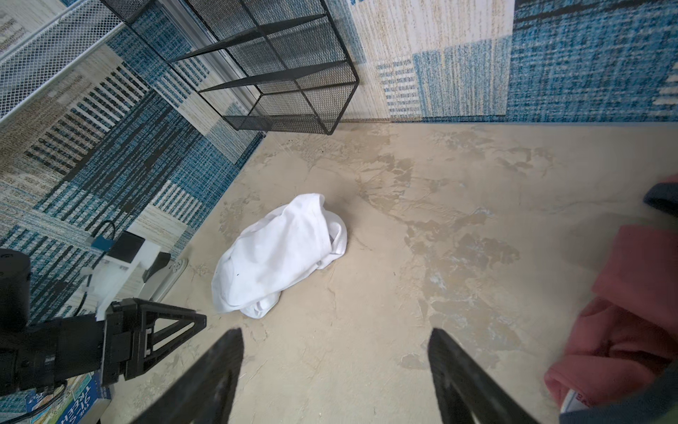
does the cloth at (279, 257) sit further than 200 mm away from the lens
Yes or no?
Yes.
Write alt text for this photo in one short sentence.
A white cloth and a reddish-pink cloth lie on a mottled beige surface near a black mesh rack.
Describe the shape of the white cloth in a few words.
crumpled and roughly oblong
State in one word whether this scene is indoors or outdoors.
Indoors
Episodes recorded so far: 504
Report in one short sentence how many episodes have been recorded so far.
So far, 504 episodes have been recorded.
